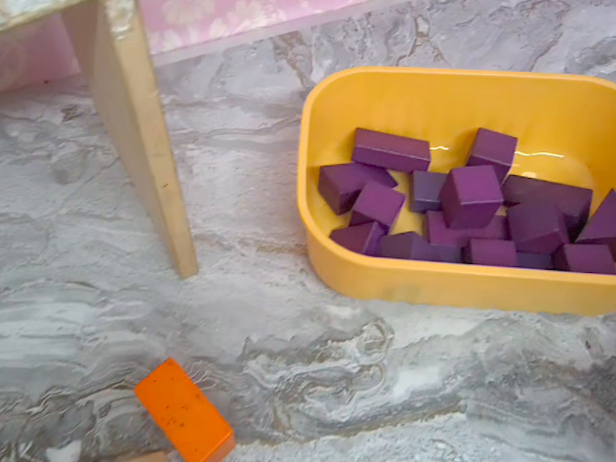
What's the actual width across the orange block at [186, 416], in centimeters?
2.9 centimeters
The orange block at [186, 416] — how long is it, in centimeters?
6.3 centimeters
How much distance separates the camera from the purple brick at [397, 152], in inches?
15.0 inches
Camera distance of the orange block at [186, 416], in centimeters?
28.4 centimeters
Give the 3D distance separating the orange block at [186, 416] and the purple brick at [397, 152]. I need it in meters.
0.242 meters
